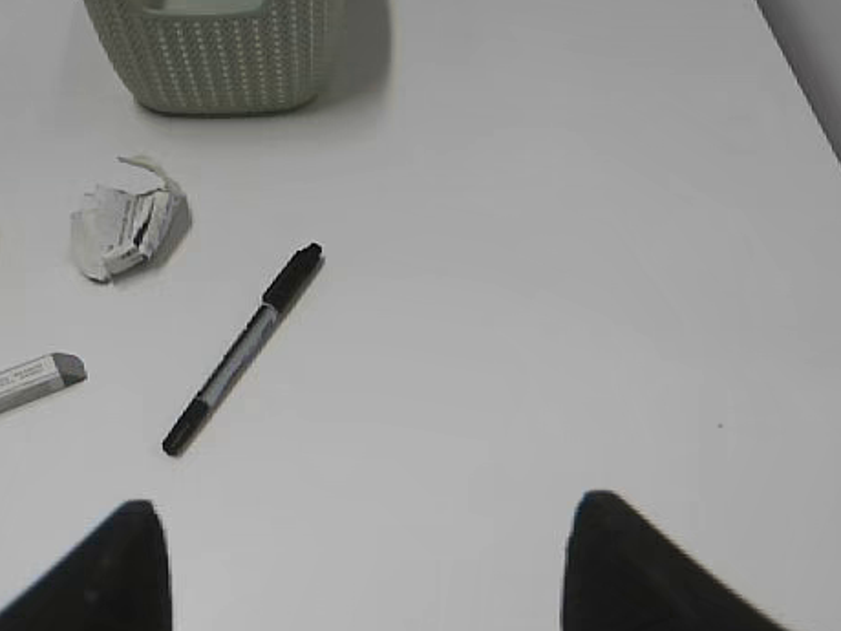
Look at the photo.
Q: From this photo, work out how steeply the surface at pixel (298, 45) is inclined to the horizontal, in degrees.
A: About 79°.
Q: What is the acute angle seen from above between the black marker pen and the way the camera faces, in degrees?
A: About 24°.
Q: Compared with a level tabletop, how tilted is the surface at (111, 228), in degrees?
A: About 23°.
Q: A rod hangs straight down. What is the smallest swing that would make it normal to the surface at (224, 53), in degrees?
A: About 81°.
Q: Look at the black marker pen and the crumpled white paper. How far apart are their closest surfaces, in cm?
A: About 6.4 centimetres.
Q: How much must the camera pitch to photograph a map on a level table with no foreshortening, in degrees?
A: About 41°.
